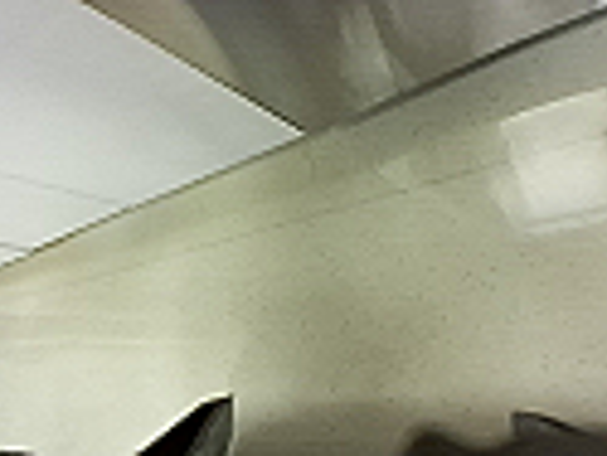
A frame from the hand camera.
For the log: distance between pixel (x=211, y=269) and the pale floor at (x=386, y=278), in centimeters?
37.9
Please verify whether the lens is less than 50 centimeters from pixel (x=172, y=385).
No
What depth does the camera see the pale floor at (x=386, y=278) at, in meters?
0.661
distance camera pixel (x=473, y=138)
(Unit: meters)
0.616
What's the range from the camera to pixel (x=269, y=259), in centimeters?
79.4
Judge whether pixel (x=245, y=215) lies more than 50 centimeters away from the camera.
Yes
